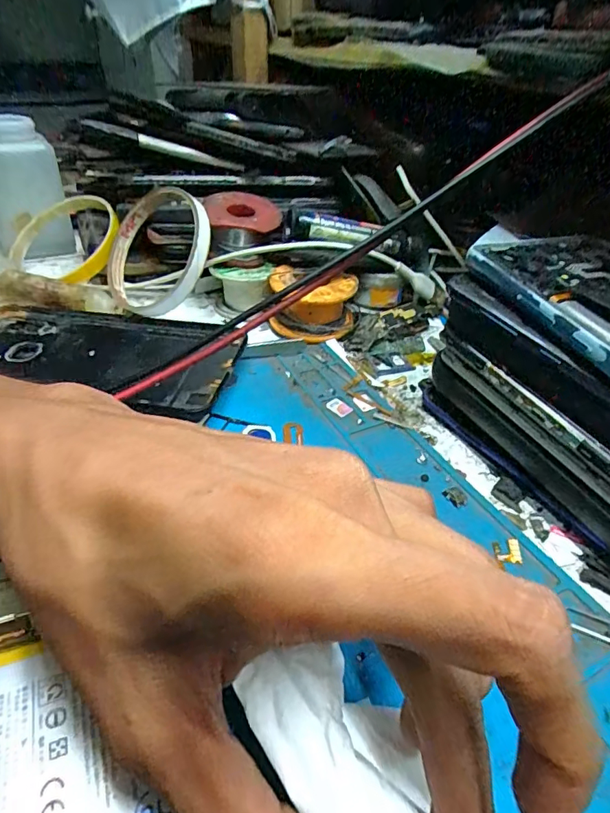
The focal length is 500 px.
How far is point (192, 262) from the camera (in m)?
0.31
